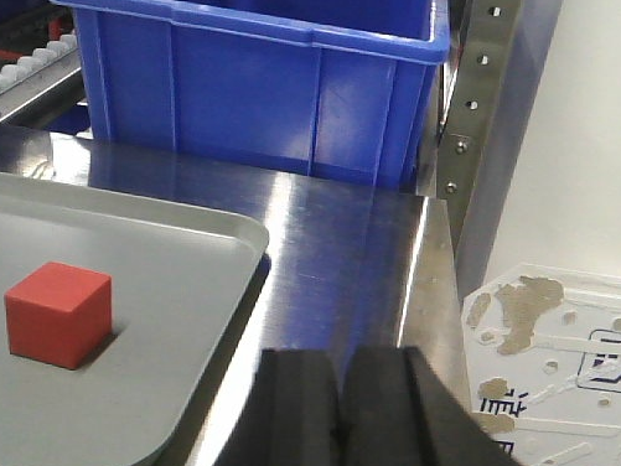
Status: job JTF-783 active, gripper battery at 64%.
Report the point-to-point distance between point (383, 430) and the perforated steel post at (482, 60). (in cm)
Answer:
60.2cm
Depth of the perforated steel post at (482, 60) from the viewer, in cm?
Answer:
63.0cm
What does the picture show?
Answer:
A gripper's dark, blurry fingers reach over a metal surface holding a grey tray with a red block, with a blue bin behind and a scuffed white panel with holes at the right.
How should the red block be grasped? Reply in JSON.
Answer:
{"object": "red block", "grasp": "pinch two opposite side faces", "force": "gentle", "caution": "avoid hitting the tray rim"}
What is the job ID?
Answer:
The job ID is JTF-783.
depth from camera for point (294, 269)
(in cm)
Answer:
41.8cm
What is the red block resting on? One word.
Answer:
Tray
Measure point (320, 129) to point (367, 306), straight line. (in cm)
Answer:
22.6cm
